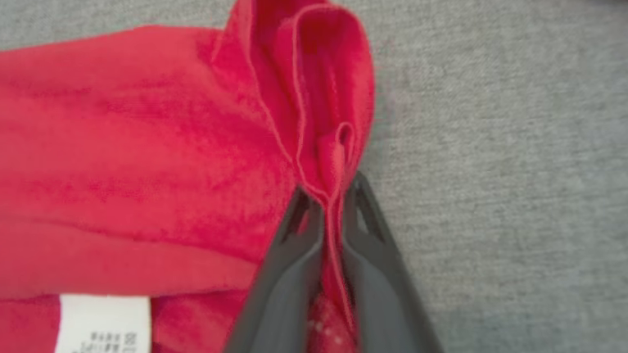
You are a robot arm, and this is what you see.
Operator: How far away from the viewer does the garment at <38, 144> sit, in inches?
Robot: Approximately 4.7 in.
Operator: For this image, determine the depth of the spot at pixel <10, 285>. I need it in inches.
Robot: Approximately 4.1 in.
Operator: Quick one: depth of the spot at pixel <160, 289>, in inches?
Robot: Approximately 3.8 in.
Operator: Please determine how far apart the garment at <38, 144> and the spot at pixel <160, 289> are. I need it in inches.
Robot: Approximately 2.5 in.
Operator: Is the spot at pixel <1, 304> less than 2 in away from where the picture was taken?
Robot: No.
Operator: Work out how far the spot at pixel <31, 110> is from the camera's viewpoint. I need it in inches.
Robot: Approximately 4.9 in.
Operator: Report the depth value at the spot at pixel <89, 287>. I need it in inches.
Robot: Approximately 3.9 in.
